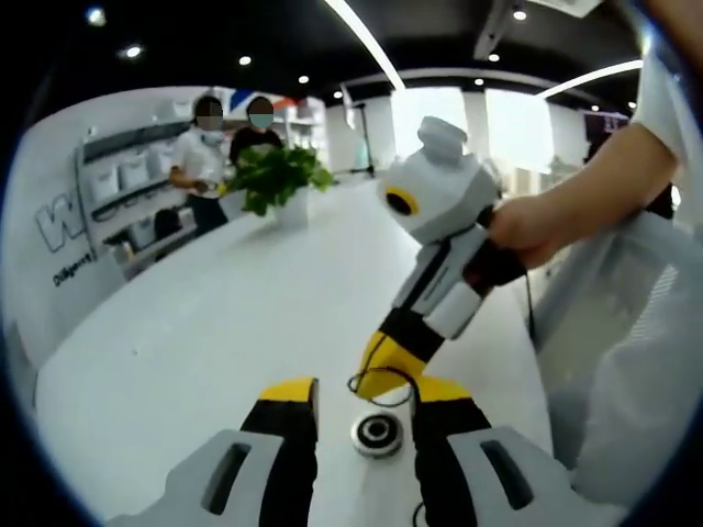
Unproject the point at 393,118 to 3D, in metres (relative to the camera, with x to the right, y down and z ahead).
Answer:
(0.753, -3.277, 4.229)

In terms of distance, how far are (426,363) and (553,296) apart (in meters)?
0.21

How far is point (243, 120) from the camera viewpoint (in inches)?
87.33

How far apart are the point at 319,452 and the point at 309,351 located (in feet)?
0.42

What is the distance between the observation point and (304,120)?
10.769 ft

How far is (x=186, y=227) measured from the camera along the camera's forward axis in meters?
1.75

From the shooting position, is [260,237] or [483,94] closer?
[260,237]

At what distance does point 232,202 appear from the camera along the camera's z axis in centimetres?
116.3

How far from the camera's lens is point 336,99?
4.13 meters

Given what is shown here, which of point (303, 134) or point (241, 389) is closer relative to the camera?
point (241, 389)

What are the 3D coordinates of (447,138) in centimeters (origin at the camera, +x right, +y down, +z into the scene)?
(5.8, -8.6, 12.8)

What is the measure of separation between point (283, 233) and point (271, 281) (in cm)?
33.0

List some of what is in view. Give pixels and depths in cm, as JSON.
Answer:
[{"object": "small round metal wheel", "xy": [376, 434], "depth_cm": 14.3}]

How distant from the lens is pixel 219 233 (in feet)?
3.08

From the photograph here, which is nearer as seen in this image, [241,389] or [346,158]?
[241,389]

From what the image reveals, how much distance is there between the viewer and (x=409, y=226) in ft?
0.58

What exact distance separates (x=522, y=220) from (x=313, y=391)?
6.60 inches

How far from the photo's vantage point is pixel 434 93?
3688 millimetres
